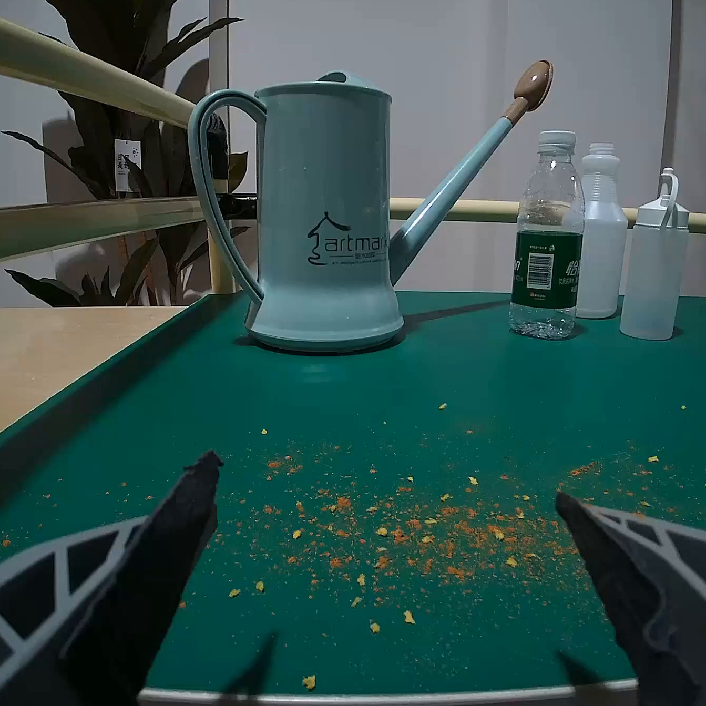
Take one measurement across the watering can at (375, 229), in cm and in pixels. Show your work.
Real size ≈ 20.2 cm
Edges: (368, 82), (382, 342)
Size in the image = sqrt((382 - 368)^2 + (342 - 82)^2) = 260 px
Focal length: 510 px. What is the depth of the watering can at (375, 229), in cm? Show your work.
Depth = focal length * real size / size in the image = 510 * 20.2 / 260 = 39.6 cm
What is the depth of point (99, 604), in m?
0.067
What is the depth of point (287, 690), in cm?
12.9
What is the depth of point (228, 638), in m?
0.144
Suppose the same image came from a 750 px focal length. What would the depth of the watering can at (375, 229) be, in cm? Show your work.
Depth = focal length * real size / size in the image = 750 * 20.2 / 260 = 58.3 cm
